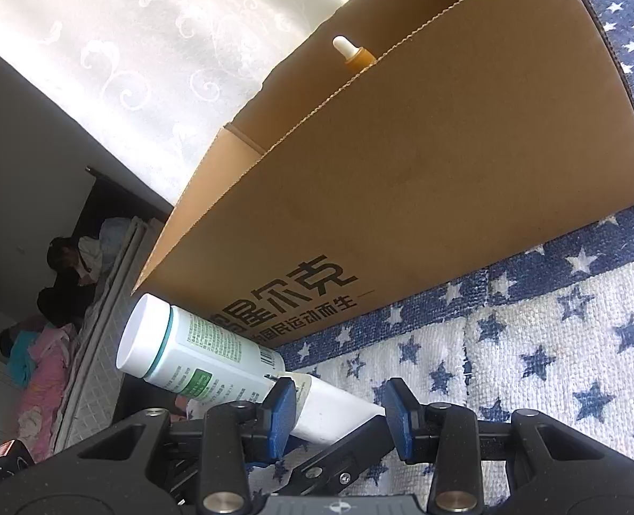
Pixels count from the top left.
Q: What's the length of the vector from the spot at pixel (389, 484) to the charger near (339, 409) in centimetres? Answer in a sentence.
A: Measured in 3D, the distance from the spot at pixel (389, 484) to the charger near (339, 409) is 3.9 centimetres.
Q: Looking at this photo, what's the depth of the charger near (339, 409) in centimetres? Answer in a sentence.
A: Seen from the camera, the charger near (339, 409) lies at a depth of 14.4 centimetres.
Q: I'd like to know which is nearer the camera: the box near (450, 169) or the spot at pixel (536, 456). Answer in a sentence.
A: For the box near (450, 169) versus the spot at pixel (536, 456), closer to the camera is the spot at pixel (536, 456).
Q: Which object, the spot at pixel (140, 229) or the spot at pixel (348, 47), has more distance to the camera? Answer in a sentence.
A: Out of the spot at pixel (140, 229) and the spot at pixel (348, 47), the one further from the camera is the spot at pixel (140, 229).
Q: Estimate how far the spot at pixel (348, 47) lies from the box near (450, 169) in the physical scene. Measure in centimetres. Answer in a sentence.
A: The distance separating the box near (450, 169) and the spot at pixel (348, 47) is roughly 17.9 centimetres.
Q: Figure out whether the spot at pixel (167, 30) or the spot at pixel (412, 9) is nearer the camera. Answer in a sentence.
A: Between the spot at pixel (412, 9) and the spot at pixel (167, 30), the one closer to the camera is the spot at pixel (412, 9).
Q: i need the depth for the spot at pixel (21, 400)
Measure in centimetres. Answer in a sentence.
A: The estimated depth of the spot at pixel (21, 400) from the camera is 177.1 centimetres.
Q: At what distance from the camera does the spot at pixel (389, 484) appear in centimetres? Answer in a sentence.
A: The camera sees the spot at pixel (389, 484) at a depth of 13.9 centimetres.
